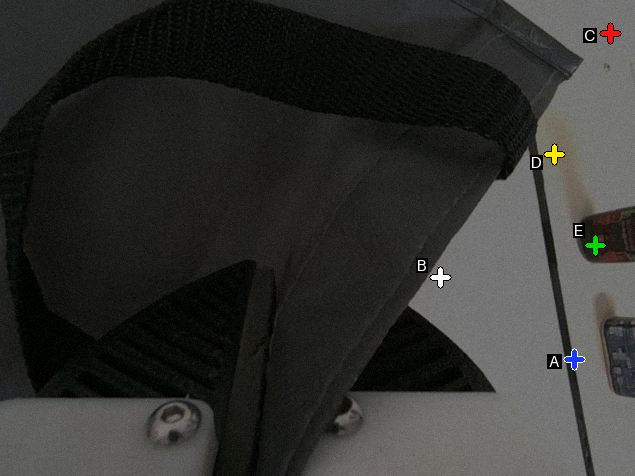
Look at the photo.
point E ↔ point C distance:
292 millimeters
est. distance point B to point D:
259 millimeters
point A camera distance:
532 millimeters
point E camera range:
561 millimeters
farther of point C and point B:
Point C
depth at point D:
568 millimeters
